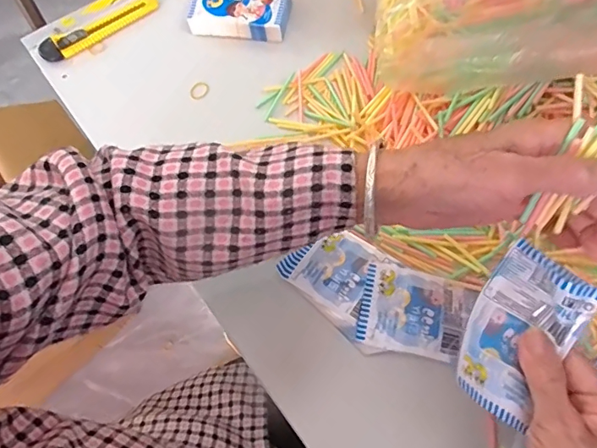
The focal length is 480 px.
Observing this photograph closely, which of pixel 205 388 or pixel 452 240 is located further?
pixel 205 388

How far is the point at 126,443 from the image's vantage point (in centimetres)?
29.4

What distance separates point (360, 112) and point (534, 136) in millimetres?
226

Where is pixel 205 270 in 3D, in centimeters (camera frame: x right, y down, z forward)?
(-6.4, 3.2, 32.7)

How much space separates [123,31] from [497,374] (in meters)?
0.523

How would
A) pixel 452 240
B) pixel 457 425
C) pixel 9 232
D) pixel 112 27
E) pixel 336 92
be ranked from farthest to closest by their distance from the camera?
pixel 112 27, pixel 336 92, pixel 452 240, pixel 457 425, pixel 9 232

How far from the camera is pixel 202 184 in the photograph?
30.0 centimetres

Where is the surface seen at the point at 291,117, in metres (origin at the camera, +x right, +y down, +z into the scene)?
(-0.008, -0.109, 0.488)

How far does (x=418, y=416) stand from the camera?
380 mm

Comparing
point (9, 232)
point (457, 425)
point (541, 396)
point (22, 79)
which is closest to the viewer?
point (9, 232)

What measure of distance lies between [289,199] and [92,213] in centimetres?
11.8

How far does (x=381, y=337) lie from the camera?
0.371 metres

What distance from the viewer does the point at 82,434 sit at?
288 millimetres

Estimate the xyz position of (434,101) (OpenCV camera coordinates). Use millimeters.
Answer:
(124, -113, 443)

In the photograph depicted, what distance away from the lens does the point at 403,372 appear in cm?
39.7

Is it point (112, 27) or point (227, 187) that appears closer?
point (227, 187)

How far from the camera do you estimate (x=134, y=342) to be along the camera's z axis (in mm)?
1029

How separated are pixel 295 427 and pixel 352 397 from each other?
52 millimetres

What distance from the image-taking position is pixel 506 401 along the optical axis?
0.941 ft

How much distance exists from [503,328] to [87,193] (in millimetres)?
272

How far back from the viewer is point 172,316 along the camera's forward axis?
1052 mm

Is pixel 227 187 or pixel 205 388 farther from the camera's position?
pixel 205 388

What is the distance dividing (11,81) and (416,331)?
59.50 inches
